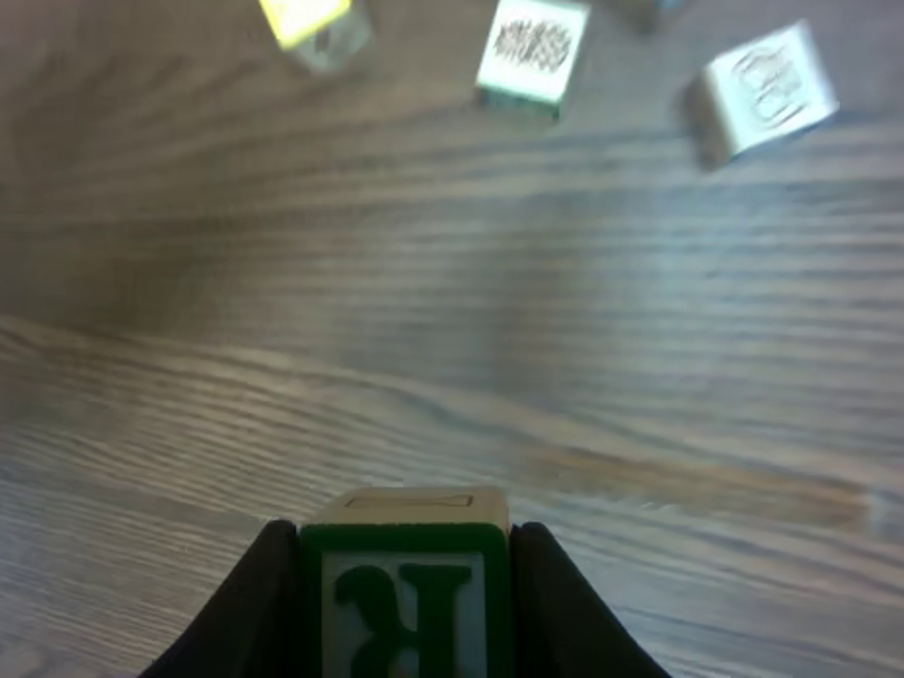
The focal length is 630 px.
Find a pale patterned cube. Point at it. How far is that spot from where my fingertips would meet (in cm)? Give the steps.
Where the fingertips would meet: at (427, 557), depth ≈ 9.5 cm
Pale patterned cube: at (532, 51), depth ≈ 20.7 cm
Ahead = object depth - fingertip depth = 20.7 - 9.5 = 11.2 cm
Right of the fingertips ≈ 3.5 cm
Down from the fingertips ≈ -12.5 cm
Distance = sqrt(ahead^2 + right^2 + down^2) = sqrt(11.2^2 + 3.5^2 + (-12.5)^2) = 17.1 cm
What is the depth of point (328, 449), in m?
0.26
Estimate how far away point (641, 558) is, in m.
0.24
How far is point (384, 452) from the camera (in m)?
0.26
